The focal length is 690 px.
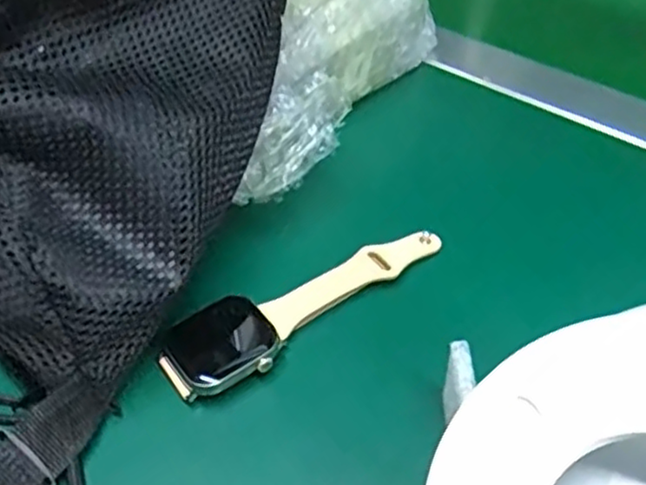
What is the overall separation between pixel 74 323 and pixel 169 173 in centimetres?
6.3

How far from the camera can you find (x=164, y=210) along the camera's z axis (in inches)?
10.02

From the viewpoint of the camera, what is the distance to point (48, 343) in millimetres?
240

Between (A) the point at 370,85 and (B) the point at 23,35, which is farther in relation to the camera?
(A) the point at 370,85

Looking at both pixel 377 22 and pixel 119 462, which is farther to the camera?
pixel 377 22

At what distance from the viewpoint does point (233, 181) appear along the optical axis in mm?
282

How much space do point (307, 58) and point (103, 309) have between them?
171 millimetres

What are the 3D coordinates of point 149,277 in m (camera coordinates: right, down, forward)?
(-0.064, 0.013, 0.253)

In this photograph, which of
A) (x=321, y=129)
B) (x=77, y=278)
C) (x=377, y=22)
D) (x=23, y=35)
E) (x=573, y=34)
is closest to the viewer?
(x=77, y=278)

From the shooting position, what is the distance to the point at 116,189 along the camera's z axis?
0.249 m

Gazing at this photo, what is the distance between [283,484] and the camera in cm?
27.8

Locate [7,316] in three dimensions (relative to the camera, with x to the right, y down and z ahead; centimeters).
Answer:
(-10.8, 2.5, 23.5)

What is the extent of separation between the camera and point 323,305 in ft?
0.955

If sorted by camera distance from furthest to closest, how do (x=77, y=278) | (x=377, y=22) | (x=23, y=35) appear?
(x=377, y=22) > (x=23, y=35) > (x=77, y=278)

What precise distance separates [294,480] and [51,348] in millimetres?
110

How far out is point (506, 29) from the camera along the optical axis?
3.047ft

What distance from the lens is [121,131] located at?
0.796 ft

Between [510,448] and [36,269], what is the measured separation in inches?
6.51

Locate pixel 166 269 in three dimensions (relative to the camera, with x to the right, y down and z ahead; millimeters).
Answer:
(-59, 10, 257)

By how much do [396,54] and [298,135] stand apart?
0.107m

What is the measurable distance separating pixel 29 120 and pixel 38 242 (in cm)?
4.2

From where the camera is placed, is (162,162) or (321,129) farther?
(321,129)

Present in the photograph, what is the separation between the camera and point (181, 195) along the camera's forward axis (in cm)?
25.5
